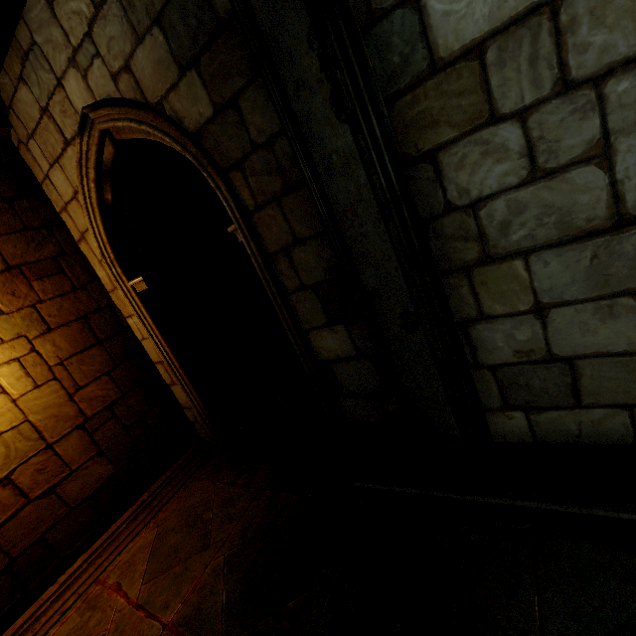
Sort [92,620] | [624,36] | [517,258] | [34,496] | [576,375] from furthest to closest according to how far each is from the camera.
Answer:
[34,496]
[92,620]
[576,375]
[517,258]
[624,36]

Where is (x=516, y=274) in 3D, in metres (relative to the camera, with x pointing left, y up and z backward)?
(-1.20, 0.26, -1.93)

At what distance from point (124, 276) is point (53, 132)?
5.04 feet

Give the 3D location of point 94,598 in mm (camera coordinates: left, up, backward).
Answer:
(2118, -2666, -3020)

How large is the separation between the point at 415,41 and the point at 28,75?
3625mm

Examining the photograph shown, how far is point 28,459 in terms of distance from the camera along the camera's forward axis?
10.4ft

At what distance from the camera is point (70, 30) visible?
2.57 m

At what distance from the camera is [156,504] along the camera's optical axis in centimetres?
385

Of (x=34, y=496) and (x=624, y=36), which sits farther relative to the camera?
(x=34, y=496)

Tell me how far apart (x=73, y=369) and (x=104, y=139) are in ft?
8.11

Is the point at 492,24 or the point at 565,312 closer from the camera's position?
the point at 492,24

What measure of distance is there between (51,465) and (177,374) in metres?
1.50

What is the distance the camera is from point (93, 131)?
9.71ft

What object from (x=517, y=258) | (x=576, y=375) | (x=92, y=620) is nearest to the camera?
(x=517, y=258)

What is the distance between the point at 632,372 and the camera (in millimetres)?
1871

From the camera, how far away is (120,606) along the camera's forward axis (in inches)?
111

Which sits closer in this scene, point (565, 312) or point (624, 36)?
point (624, 36)

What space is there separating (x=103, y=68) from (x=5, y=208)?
201cm

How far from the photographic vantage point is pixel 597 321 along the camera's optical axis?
1842 millimetres

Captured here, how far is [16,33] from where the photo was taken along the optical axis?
9.30 feet

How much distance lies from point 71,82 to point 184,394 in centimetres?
342

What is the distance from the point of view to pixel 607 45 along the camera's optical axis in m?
1.38

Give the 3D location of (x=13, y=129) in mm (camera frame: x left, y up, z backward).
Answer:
(3339, 2065, -3486)
